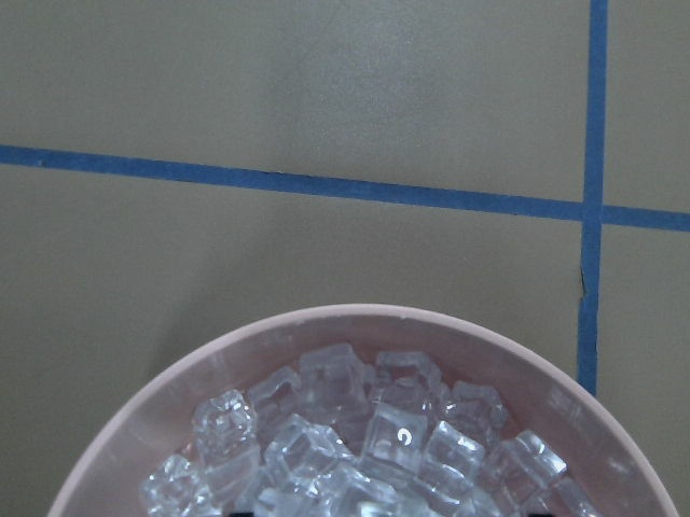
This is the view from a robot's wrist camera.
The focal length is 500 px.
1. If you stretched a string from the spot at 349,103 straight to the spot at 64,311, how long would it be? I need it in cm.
Roughly 18.2 cm in a straight line.
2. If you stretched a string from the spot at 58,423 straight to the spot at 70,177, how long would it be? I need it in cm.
Roughly 12.5 cm in a straight line.
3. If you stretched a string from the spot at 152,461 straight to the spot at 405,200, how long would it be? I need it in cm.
Roughly 16.5 cm in a straight line.
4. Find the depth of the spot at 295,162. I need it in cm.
About 26.2 cm.
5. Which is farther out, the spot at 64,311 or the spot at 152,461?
the spot at 64,311
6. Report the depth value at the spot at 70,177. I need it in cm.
26.0 cm, roughly.
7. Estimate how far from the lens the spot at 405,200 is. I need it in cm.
It's about 25.9 cm away.
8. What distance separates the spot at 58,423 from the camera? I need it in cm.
The spot at 58,423 sits about 24.3 cm away.
